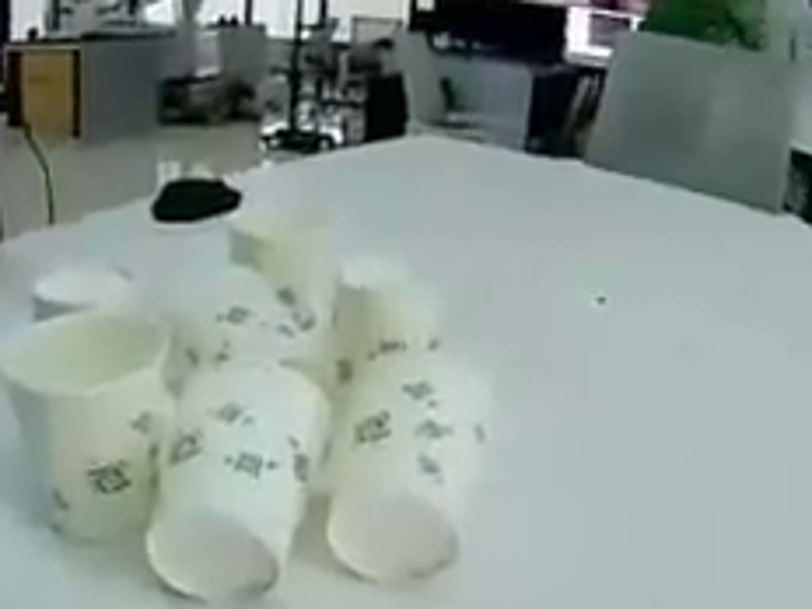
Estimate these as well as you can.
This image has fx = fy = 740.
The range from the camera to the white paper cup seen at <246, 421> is 29.2cm.
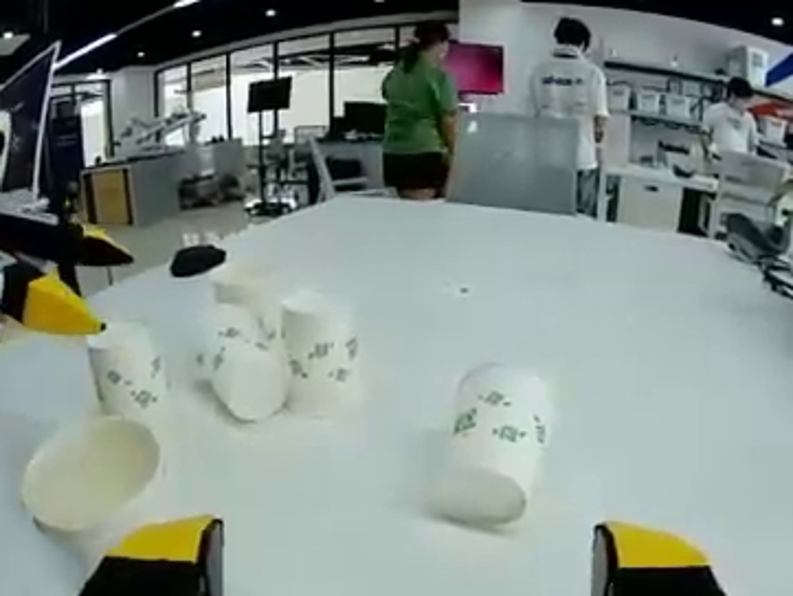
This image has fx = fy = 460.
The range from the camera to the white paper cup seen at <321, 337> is 34.1cm.
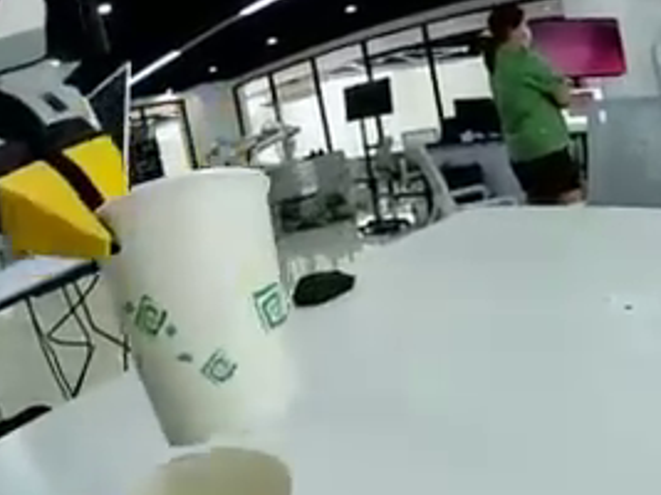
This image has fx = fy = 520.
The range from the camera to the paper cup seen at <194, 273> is 15.7cm.
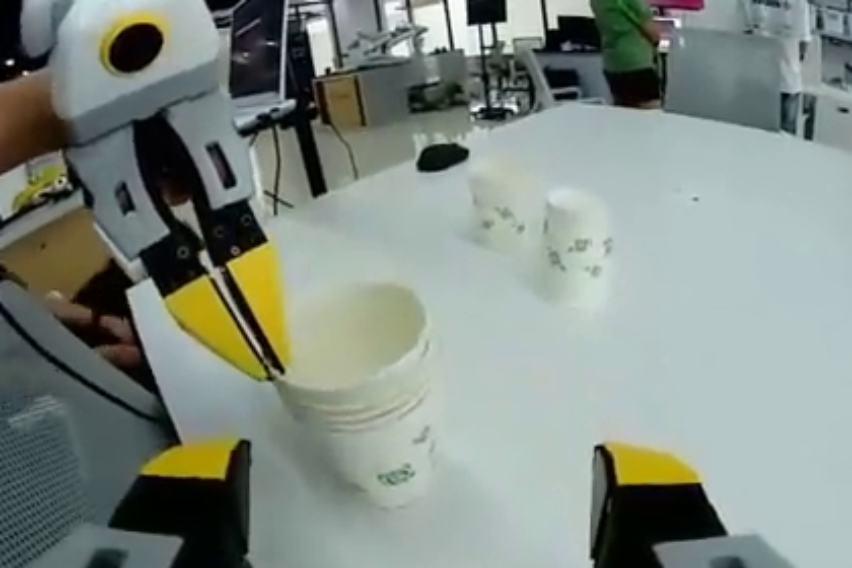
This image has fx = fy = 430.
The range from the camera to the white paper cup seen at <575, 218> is 31.6cm.
